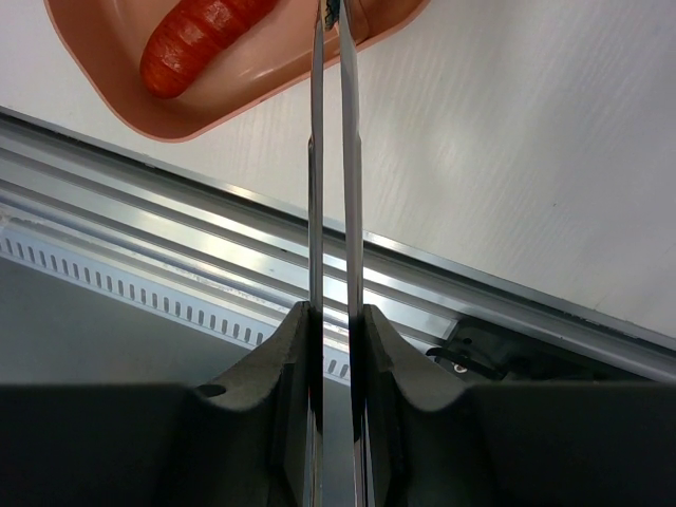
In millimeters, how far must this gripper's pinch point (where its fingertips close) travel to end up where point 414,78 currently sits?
138

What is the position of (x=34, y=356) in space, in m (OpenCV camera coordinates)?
(-0.347, 0.111, 0.461)

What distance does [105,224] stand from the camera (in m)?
0.328

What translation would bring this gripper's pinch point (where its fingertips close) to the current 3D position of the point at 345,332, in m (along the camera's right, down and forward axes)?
(0.005, 0.039, 0.179)

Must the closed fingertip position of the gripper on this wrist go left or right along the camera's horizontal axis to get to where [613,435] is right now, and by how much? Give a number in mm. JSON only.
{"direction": "right", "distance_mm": 23}

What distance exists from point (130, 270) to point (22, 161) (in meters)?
0.113

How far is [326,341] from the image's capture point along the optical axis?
340mm

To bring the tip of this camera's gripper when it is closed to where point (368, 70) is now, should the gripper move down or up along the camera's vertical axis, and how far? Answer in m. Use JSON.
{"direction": "up", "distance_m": 0.119}

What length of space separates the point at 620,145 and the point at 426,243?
118mm

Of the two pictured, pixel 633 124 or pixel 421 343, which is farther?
pixel 421 343

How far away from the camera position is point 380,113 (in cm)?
23.0

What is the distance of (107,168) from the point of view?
298mm

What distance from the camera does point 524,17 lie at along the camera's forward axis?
0.191 metres

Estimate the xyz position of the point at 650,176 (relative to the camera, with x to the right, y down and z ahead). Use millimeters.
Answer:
(164, -43, 218)

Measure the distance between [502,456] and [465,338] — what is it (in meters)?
0.281

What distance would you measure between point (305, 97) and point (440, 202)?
10.1 centimetres

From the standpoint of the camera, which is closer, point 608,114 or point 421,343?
point 608,114

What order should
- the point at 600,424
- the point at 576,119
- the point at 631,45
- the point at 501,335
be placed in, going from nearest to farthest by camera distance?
the point at 600,424 < the point at 631,45 < the point at 576,119 < the point at 501,335

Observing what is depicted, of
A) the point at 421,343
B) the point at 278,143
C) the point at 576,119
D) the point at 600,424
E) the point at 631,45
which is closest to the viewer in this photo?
the point at 600,424

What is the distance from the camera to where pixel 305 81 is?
229 millimetres

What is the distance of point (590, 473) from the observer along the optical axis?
30 millimetres

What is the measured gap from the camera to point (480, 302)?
28.7 cm

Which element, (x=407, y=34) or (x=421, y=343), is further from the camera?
(x=421, y=343)

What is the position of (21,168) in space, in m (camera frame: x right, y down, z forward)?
(-0.244, -0.068, 0.312)

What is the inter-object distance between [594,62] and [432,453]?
220 mm

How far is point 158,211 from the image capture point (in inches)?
12.10

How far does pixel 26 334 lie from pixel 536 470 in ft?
1.790
